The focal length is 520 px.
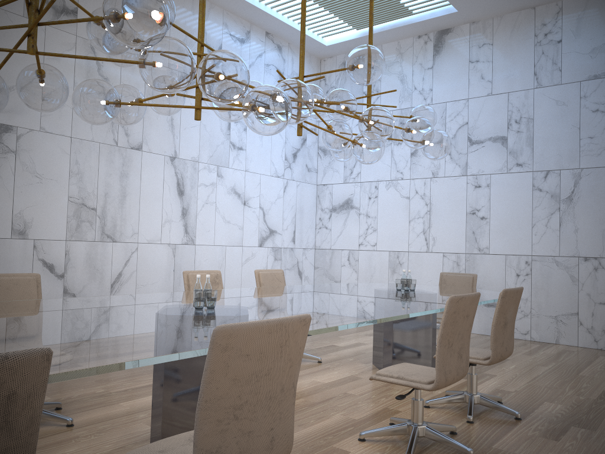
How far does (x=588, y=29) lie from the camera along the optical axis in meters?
7.44

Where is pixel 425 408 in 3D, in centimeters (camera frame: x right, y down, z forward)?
(98, 145, 419)

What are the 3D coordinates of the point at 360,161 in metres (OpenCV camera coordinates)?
(0.49, -0.55, 4.42)

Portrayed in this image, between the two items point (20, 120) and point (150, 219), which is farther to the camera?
point (150, 219)

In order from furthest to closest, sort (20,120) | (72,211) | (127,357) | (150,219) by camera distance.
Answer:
(150,219), (72,211), (20,120), (127,357)

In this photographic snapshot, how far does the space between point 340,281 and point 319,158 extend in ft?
7.97

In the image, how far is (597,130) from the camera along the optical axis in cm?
730

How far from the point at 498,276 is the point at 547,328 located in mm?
1000

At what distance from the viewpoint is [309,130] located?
431cm

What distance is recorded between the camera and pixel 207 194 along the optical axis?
26.4 feet

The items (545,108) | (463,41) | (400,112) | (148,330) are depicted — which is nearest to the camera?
(148,330)

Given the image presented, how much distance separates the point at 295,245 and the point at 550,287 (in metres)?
4.34

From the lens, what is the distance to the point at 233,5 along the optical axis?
8.18 m

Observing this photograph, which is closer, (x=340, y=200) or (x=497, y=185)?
(x=497, y=185)

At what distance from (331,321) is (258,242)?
6.08m

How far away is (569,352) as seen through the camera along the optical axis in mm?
6843

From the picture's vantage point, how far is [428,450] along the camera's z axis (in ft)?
10.8

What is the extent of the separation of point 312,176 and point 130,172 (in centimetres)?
402

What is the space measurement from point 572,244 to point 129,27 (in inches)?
276

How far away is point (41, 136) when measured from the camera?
606 cm

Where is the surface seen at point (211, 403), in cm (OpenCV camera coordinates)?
(-29, 56, 166)

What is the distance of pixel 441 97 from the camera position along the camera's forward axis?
8.76m

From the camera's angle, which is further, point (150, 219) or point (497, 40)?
point (497, 40)
